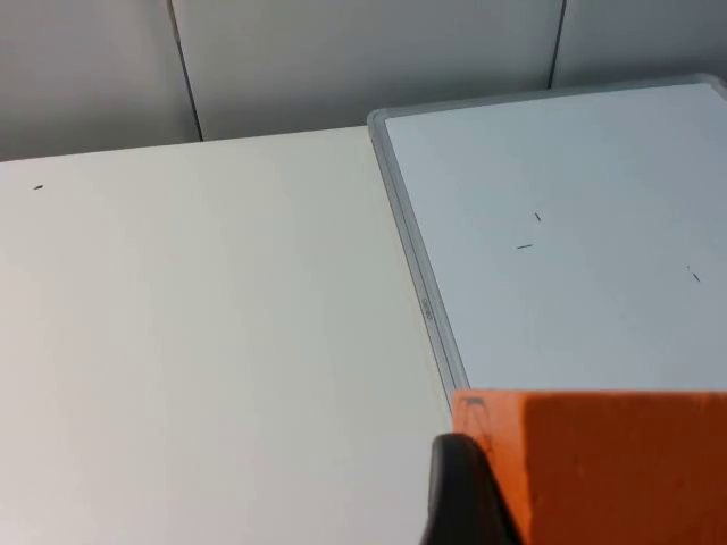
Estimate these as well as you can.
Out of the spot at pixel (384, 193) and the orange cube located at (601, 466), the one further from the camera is the spot at pixel (384, 193).
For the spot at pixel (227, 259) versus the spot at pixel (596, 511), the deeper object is the spot at pixel (227, 259).
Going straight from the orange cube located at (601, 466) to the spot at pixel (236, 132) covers 76.0 centimeters.
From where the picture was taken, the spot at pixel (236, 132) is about 80.5 centimeters away.
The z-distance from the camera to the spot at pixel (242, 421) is 49.3 centimeters.
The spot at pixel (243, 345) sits 54.3 centimeters from the camera.
